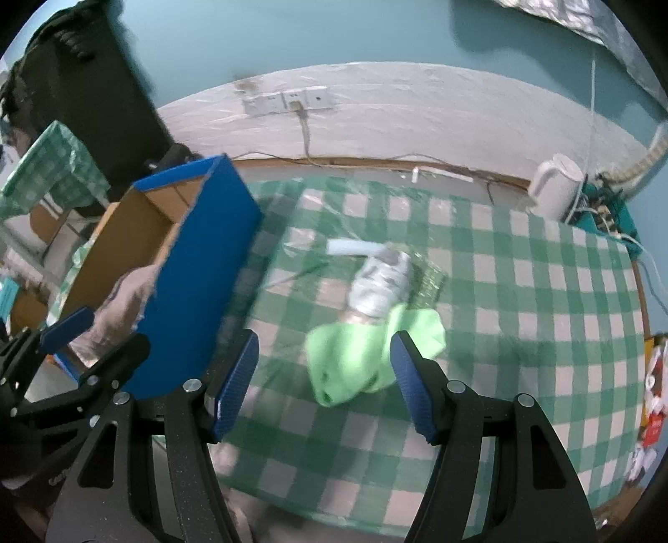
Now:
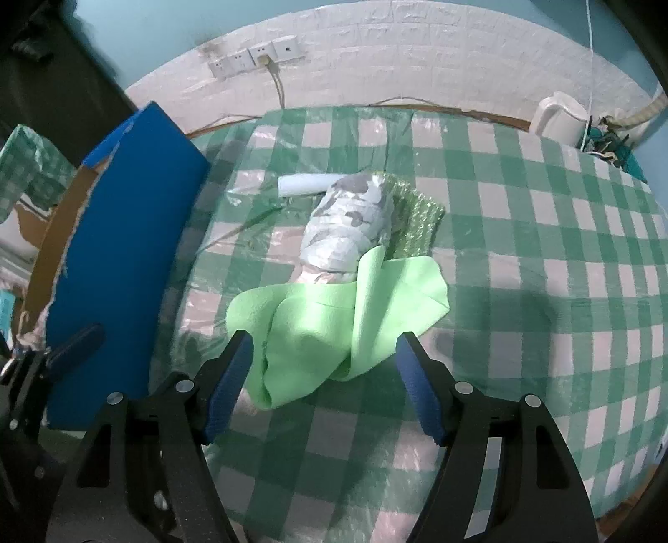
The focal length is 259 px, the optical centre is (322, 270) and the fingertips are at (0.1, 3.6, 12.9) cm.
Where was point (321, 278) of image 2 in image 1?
[365, 321]
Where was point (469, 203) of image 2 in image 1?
[466, 270]
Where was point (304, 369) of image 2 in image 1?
[348, 382]
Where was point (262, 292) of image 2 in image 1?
[328, 329]
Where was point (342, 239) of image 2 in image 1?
[381, 296]
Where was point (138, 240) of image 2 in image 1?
[208, 274]
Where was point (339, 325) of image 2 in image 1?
[373, 353]
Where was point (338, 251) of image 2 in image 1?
[378, 304]
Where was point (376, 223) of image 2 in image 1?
[403, 287]
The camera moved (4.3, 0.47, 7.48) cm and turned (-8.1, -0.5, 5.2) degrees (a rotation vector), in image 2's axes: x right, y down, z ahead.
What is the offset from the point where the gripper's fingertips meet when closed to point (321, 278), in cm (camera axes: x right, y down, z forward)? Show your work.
Match in image 1: (365, 321)
Lens distortion: small
Corrected for the turn = (365, 321) rotated by (8.1, 0.5, -5.2) degrees = (369, 280)
Disparity in x = 369 − 321 = 48 px
Pixels from centre = 369 − 322 = 47 px
Depth = (focal length × move right − pixels from centre × move ahead) / disparity = (259 × 4.3 − 47 × 7.48) / 48 = (1113.7 − 351.56) / 48 = 762.14 / 48 = 15.9 cm
Right of the camera = (x − centre x) × depth / focal length = (321 − 322) × 15.9 / 259 = -0.1 cm
Down from the camera = (y − centre y) × depth / focal length = (278 − 270) × 15.9 / 259 = 0.5 cm
Offset = (right, down, depth) − fingertips = (-0.1, 0.5, 15.9) − (0.1, 3.6, 12.9) = (-0.2, -3.1, 3.0) cm
Between the fingers? no
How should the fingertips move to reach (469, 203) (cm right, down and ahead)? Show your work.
Match in image 1: (466, 270)
Lens distortion: too large to triangulate
Depth ≈ 19.4 cm
Right of the camera ≈ 12.9 cm
Down from the camera ≈ -5.9 cm
Offset = (right, down, depth) − fingertips = (12.9, -5.9, 19.4) − (0.1, 3.6, 12.9) = (12.8, -9.5, 6.5) cm
Between the fingers? no
